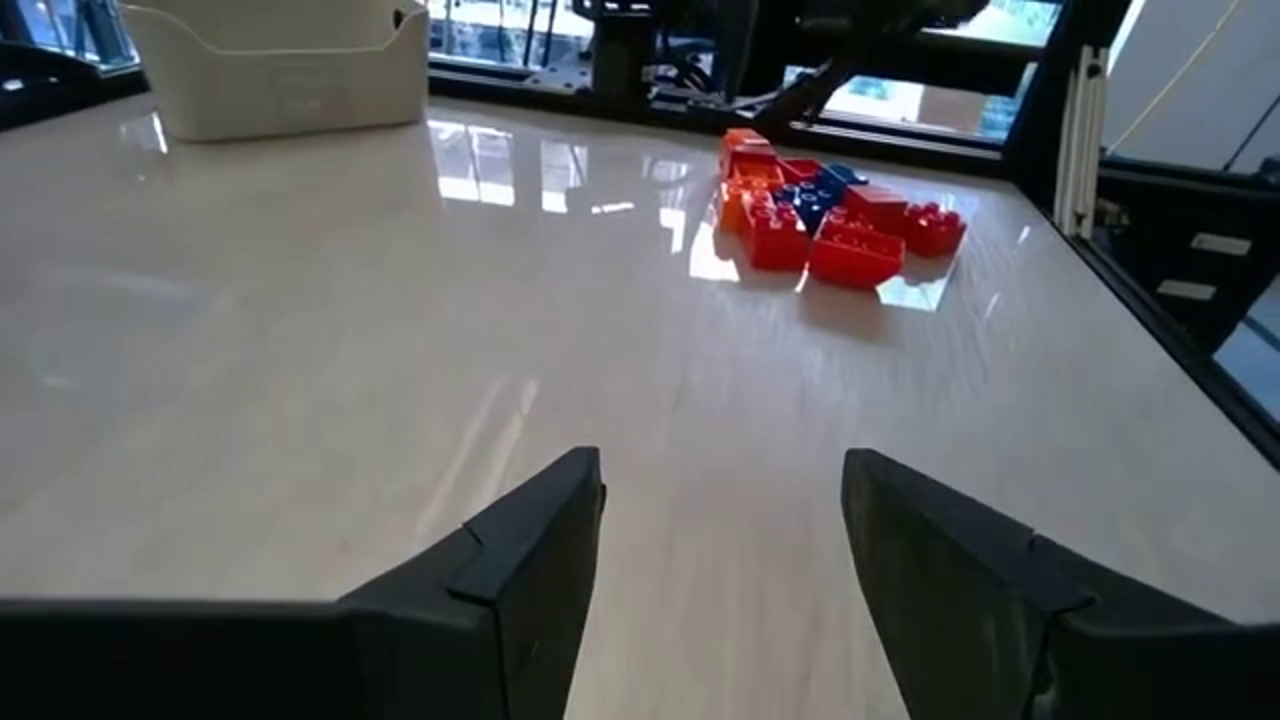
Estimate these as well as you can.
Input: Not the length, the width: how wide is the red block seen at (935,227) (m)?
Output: 0.039 m
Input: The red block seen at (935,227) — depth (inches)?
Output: 15.7 in
